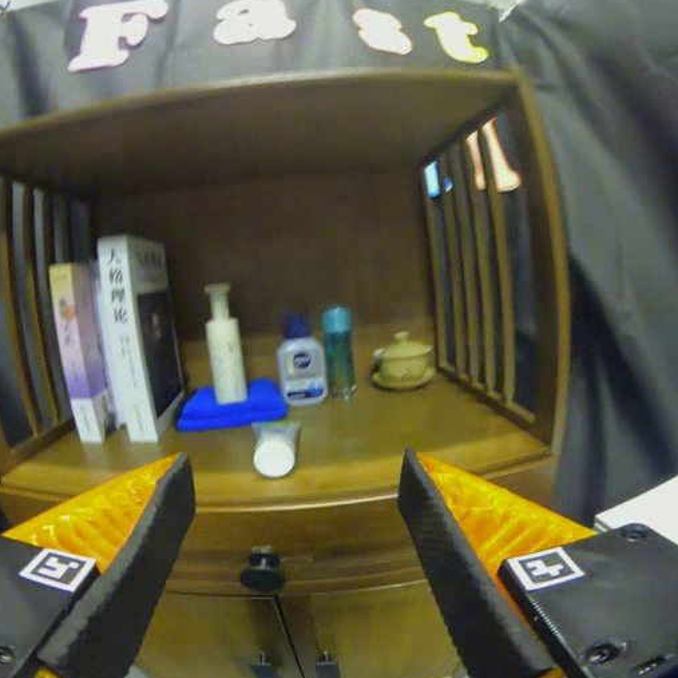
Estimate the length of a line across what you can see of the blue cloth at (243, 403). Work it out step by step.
True span ≈ 12.7 cm
Endpoints: (180, 412), (281, 398)
Apparent span = √((281 − 180)² + (412 − 398)²) = 102 px
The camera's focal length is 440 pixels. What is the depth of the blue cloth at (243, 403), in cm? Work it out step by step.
Distance = focal length × true span ÷ apparent span = 440 × 12.7 ÷ 102 = 54.8 cm
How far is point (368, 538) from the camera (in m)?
0.314
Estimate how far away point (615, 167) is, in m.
0.938
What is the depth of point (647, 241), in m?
0.815
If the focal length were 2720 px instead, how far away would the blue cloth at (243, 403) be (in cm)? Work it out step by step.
Distance = focal length × true span ÷ apparent span = 2720 × 12.7 ÷ 102 = 338.7 cm
